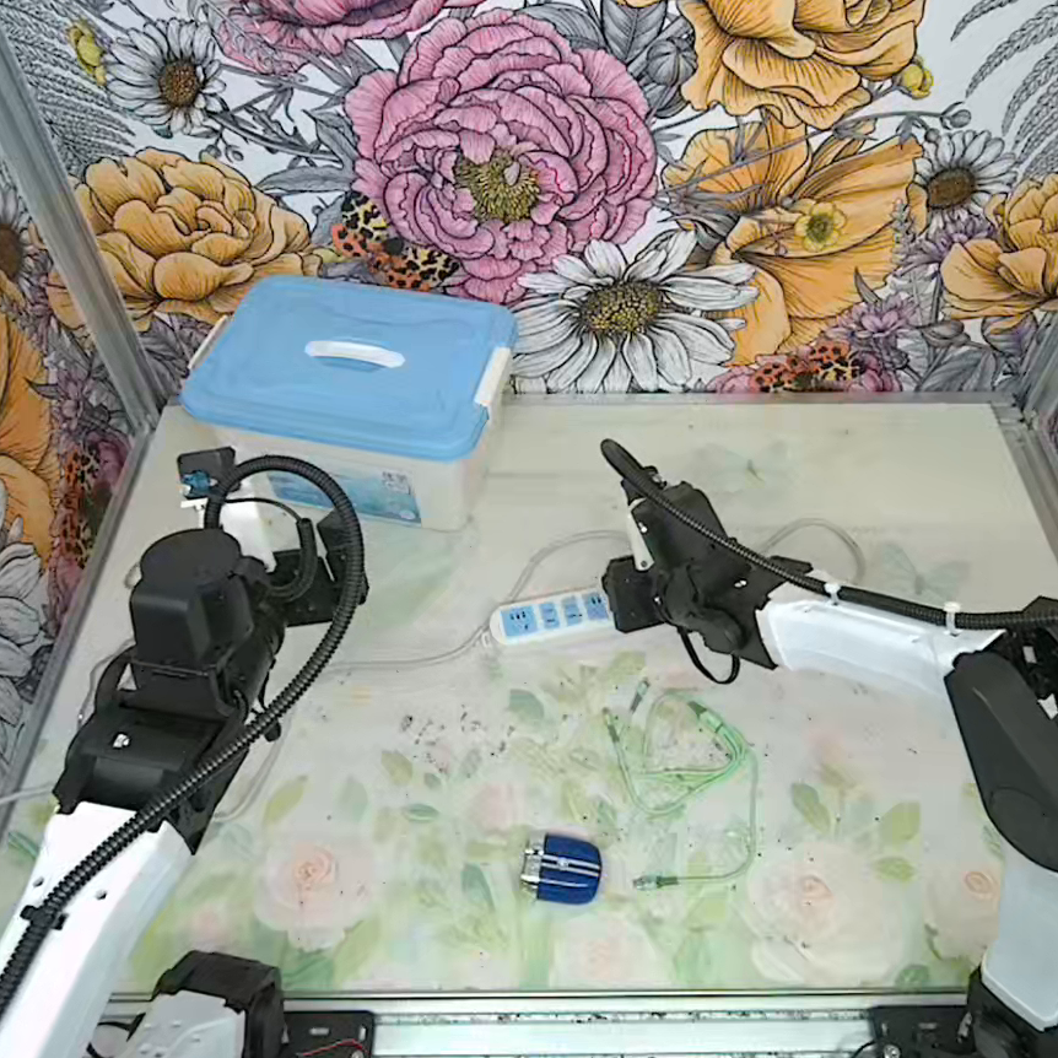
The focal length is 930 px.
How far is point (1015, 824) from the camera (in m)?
0.528
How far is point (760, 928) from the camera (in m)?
0.823
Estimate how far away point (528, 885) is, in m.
0.819
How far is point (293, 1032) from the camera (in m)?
0.765
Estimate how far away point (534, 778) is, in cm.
91.1
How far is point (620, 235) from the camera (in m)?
1.095
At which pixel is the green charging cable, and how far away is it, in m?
(752, 760), 0.927 m
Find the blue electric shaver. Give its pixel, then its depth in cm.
(566, 869), 82.4 cm
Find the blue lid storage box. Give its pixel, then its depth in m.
(384, 389), 1.010 m
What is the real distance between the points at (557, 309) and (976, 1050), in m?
0.861
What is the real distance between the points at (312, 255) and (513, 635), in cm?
51.5
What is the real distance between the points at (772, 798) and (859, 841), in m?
0.086
